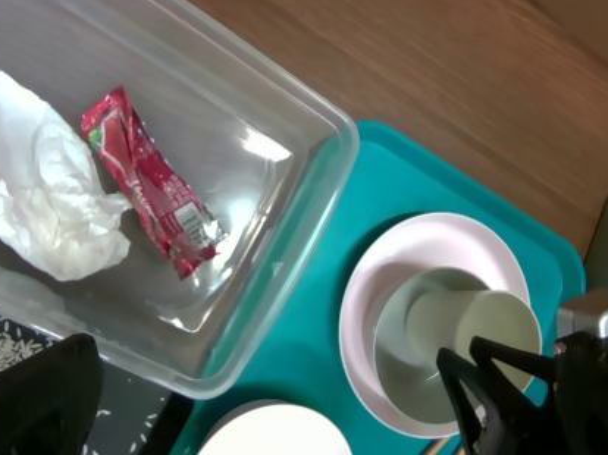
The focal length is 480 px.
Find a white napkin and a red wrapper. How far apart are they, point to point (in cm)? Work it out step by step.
White napkin: pixel (22, 191), depth ≈ 28.7 cm
Red wrapper: pixel (147, 178), depth ≈ 33.0 cm
Offset in the image plane ≈ 6.0 cm
Depth offset = 33.0 − 28.7 = 4.3 cm
Total distance = √(offset in the image plane² + depth offset²) = √(6.0² + 4.3²) = 7.4 cm
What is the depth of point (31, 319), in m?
0.233
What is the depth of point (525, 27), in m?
0.478
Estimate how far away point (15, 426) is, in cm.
7.0
